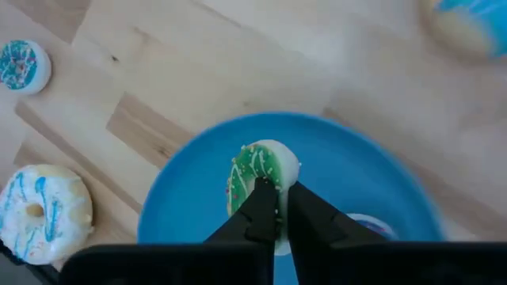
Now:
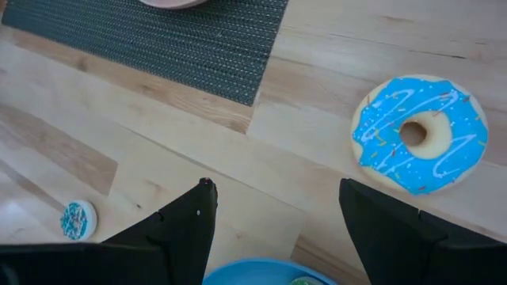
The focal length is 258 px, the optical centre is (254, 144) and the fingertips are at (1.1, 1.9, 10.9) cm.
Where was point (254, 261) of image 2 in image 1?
[270, 114]
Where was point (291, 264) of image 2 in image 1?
[320, 118]
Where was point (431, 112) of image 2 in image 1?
out of view
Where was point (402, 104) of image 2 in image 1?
out of view
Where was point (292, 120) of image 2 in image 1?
out of view
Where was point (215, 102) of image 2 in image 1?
out of view
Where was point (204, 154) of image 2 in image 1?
out of view
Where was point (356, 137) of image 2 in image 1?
out of view
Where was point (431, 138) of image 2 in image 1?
out of view
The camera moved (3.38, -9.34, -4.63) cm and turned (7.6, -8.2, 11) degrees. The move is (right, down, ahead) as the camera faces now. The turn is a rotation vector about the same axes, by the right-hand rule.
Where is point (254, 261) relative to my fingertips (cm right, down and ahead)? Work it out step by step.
Same point in image 1: (270, 114)
Lens distortion: small
With the camera's turn undone = (270, 114) rotated by (-7.6, 8.2, -11) degrees = (304, 142)
Shift in y = 142 - 261 = -119 px
Pixels from centre = 142 - 144 = -2 px
Depth = (focal length * move down - pixels from centre * move ahead) / shift = (258 * (-9.34) - (-2) * (-4.63)) / (-119) = (-2409.72 - 9.26) / (-119) = -2418.98 / (-119) = 20.3 cm
Right of the camera = (x - centre x) * depth / focal length = (254 - 254) * 20.3 / 258 = 0.0 cm
Down from the camera = (y - centre y) * depth / focal length = (261 - 144) * 20.3 / 258 = 9.2 cm
From the fingertips = (right, down, depth) - fingertips = (0.0, 9.2, 20.3) - (1.1, 1.9, 10.9) = (-1.1, 7.3, 9.4) cm
Between the fingers? no
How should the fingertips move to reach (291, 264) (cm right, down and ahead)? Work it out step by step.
Same point in image 1: (320, 118)
Lens distortion: small
With the camera's turn undone = (320, 118) rotated by (-7.6, 8.2, -11) degrees = (357, 136)
Shift in y = 136 - 264 = -128 px
Pixels from centre = 136 - 144 = -8 px
Depth = (focal length * move down - pixels from centre * move ahead) / shift = (258 * (-9.34) - (-8) * (-4.63)) / (-128) = (-2409.72 - 37.04) / (-128) = -2446.76 / (-128) = 19.1 cm
Right of the camera = (x - centre x) * depth / focal length = (291 - 254) * 19.1 / 258 = 2.7 cm
Down from the camera = (y - centre y) * depth / focal length = (264 - 144) * 19.1 / 258 = 8.9 cm
From the fingertips = (right, down, depth) - fingertips = (2.7, 8.9, 19.1) - (1.1, 1.9, 10.9) = (1.6, 7.0, 8.2) cm
Between the fingers? no
